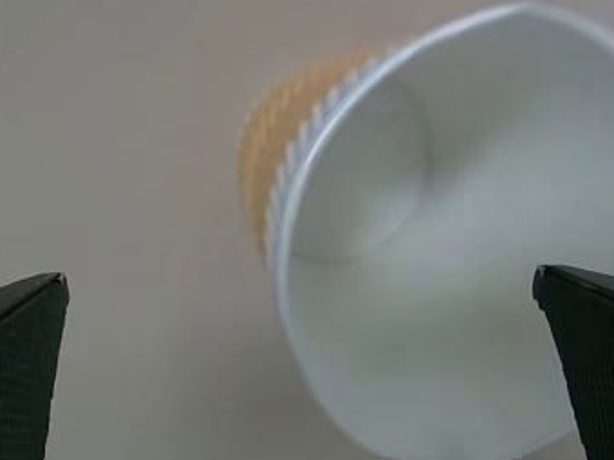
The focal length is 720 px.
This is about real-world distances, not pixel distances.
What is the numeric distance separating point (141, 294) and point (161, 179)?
33 millimetres

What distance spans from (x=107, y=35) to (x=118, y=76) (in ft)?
0.035

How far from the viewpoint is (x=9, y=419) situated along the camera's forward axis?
0.249 feet

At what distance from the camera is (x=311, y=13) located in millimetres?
185

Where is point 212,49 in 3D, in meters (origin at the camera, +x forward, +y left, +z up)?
(0.180, 0.024, 0.047)

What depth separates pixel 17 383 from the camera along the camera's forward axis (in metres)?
0.079

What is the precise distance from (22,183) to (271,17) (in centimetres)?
7.7

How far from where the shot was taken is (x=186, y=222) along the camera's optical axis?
19.4 centimetres

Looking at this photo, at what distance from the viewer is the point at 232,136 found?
7.53 inches

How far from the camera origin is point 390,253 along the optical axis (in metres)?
0.203

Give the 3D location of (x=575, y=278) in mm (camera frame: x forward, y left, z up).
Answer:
(100, -35, -6)

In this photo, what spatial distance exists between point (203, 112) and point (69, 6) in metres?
0.043

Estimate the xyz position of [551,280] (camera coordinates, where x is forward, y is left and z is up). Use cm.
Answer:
(10.5, -3.4, -0.7)

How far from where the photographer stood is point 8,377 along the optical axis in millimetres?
76

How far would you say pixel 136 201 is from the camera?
0.613ft

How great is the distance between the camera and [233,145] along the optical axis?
0.633 feet
